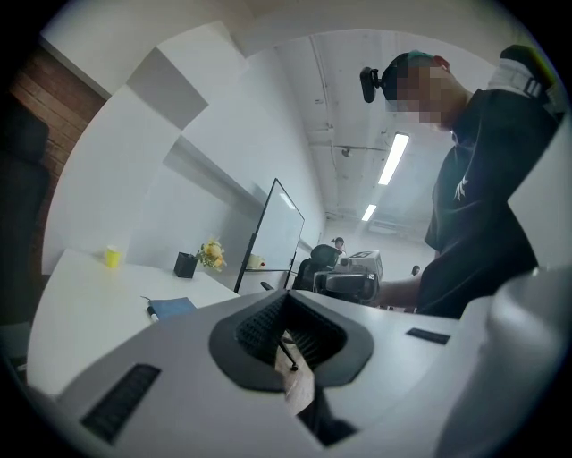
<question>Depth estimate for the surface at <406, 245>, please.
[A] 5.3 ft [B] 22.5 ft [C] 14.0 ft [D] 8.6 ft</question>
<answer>C</answer>
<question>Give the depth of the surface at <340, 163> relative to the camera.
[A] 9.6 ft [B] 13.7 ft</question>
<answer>A</answer>
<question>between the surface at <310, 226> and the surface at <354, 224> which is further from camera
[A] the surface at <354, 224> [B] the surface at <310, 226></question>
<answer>A</answer>
